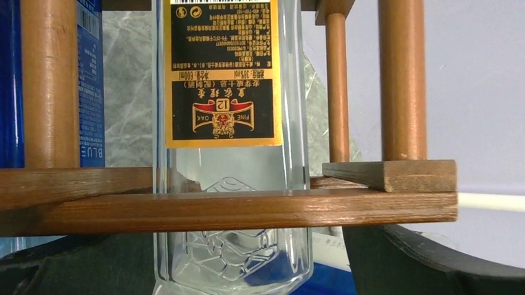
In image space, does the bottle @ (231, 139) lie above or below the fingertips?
above
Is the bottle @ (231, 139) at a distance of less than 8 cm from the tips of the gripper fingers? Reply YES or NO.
YES
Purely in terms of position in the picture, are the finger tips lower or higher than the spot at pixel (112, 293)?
higher
